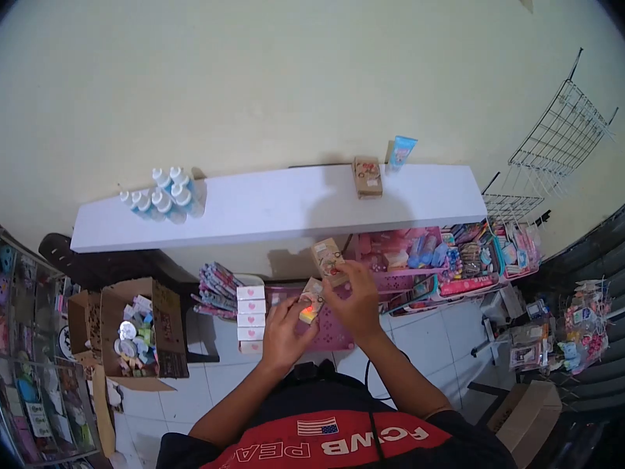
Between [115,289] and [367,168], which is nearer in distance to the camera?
[367,168]

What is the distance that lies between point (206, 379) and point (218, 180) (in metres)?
1.21

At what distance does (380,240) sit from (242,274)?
777 mm

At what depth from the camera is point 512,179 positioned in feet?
1.97

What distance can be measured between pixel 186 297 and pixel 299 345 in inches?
49.39

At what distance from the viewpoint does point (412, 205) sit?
0.49 metres

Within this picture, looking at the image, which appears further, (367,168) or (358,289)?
(367,168)

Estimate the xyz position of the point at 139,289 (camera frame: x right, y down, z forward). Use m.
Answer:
(-0.798, 0.260, 0.883)

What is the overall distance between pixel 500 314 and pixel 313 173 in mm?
1676

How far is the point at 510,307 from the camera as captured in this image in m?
1.19

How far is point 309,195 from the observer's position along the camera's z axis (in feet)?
1.65

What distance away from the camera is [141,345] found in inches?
27.57

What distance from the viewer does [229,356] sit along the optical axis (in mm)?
1231

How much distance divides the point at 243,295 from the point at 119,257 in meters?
0.77

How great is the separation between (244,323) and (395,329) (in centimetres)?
117.4

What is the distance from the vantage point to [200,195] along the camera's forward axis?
0.49 meters

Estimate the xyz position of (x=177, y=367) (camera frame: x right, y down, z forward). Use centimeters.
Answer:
(-52.3, 52.4, 73.0)

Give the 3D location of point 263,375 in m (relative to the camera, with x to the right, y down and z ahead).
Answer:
(-0.085, 0.249, 0.368)

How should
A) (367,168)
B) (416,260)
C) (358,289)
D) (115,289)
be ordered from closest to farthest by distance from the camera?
1. (358,289)
2. (367,168)
3. (416,260)
4. (115,289)

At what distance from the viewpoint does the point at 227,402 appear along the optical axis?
0.34m

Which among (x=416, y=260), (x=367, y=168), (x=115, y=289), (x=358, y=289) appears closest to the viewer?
(x=358, y=289)

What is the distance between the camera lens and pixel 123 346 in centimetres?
64.8
